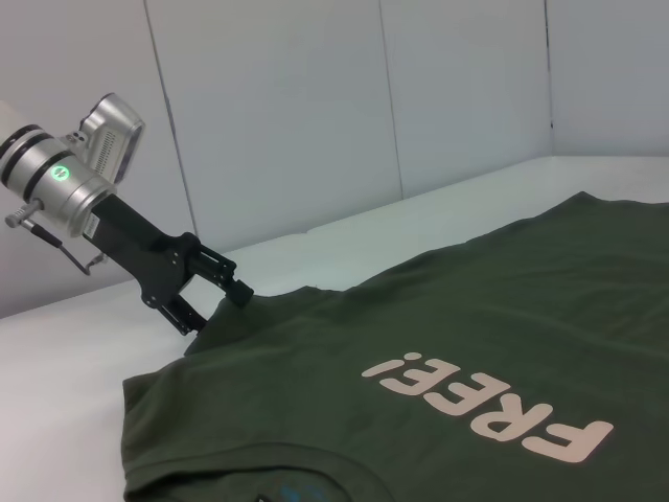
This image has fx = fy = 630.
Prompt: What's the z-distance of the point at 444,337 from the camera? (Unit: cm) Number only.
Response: 49.8

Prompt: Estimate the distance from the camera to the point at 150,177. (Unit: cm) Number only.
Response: 85.0

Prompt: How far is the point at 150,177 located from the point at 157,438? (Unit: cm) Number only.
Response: 51.9

